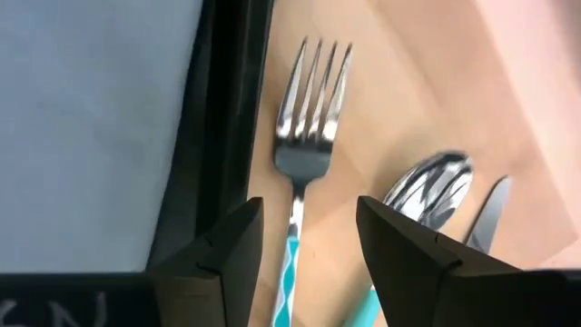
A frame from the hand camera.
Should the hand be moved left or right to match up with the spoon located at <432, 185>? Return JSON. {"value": "right"}
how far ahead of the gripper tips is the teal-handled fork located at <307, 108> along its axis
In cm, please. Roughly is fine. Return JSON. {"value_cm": 4}
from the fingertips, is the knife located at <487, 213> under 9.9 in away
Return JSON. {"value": true}
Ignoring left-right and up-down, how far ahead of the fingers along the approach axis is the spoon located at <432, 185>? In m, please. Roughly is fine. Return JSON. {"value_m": 0.04}
